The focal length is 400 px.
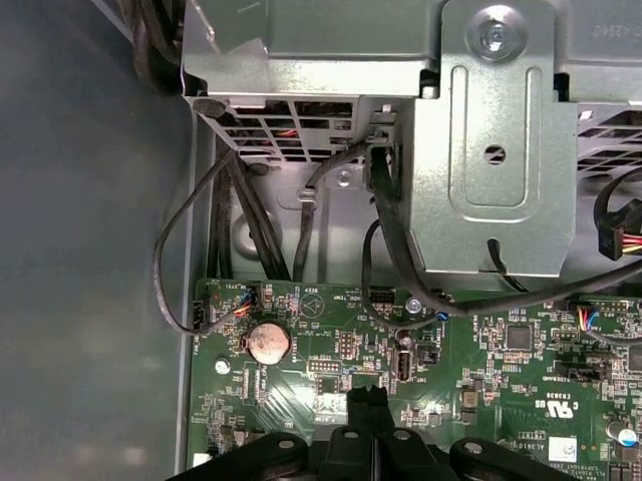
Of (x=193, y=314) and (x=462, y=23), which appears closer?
(x=462, y=23)

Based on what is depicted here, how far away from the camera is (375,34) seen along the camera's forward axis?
0.121m

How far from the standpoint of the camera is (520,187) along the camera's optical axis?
116 millimetres

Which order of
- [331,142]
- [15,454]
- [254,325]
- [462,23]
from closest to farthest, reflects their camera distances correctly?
1. [15,454]
2. [462,23]
3. [331,142]
4. [254,325]

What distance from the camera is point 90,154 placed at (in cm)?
12.0

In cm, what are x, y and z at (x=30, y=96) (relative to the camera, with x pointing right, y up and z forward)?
(-7.0, 3.7, 9.5)

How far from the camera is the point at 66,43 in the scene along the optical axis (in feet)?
0.350

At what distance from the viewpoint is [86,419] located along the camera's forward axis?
124 mm

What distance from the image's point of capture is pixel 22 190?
3.73 inches

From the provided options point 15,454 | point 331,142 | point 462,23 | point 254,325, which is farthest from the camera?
point 254,325

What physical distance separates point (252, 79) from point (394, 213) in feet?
0.202

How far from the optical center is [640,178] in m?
0.199

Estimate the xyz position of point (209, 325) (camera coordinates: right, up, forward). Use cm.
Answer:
(-5.2, -3.7, 18.9)

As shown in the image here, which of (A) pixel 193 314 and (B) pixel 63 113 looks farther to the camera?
(A) pixel 193 314

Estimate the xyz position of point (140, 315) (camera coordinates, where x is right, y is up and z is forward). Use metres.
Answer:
(-0.070, -0.027, 0.156)

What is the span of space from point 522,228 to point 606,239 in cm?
7.3

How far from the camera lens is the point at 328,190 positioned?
8.47 inches

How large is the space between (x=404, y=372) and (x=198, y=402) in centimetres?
10.5

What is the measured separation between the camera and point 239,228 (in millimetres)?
219

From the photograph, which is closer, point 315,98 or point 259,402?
point 315,98

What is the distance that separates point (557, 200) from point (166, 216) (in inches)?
5.85

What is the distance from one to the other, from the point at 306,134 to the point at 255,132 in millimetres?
21
